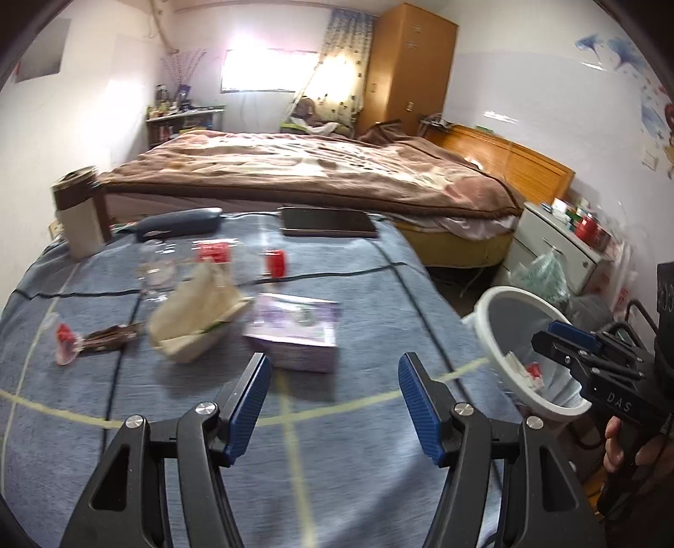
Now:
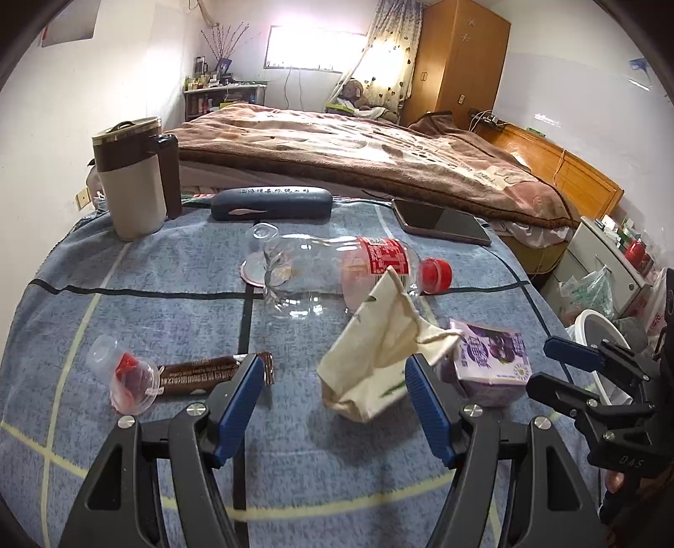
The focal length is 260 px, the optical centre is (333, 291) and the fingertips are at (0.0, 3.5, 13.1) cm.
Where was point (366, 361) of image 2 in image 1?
[184, 321]
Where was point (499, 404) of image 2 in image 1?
[317, 368]
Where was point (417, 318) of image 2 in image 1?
[223, 292]
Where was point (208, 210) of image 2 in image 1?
[134, 235]
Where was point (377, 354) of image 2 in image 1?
[197, 319]
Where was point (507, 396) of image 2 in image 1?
[311, 357]
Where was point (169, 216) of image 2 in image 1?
[106, 242]
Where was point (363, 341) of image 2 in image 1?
[178, 306]
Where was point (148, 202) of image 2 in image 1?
[90, 232]
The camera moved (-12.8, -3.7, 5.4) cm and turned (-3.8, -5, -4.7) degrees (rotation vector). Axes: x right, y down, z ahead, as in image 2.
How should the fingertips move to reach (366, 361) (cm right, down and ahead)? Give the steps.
Match in image 1: (184, 321)
Lens distortion: too large to triangulate
Estimated depth ≈ 13.7 cm
Right of the camera = (x - centre x) * depth / focal length = (366 - 333) * 13.7 / 260 = 1.7 cm
Down from the camera = (y - centre y) * depth / focal length = (361 - 291) * 13.7 / 260 = 3.7 cm
Offset = (right, down, depth) - fingertips = (1.7, 3.7, 13.7) - (0.0, 3.5, 13.1) = (1.7, 0.2, 0.6) cm
If I closed now, would that point be between the fingertips? maybe
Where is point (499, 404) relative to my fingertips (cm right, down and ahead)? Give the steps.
Match in image 1: (317, 368)
Lens distortion: too large to triangulate
Estimated depth ≈ 15.2 cm
Right of the camera ≈ 12.5 cm
Down from the camera ≈ 8.5 cm
Offset = (right, down, depth) - fingertips = (12.5, 8.5, 15.2) - (0.0, 3.5, 13.1) = (12.5, 5.0, 2.1) cm
If I closed now, would that point be between the fingertips? no
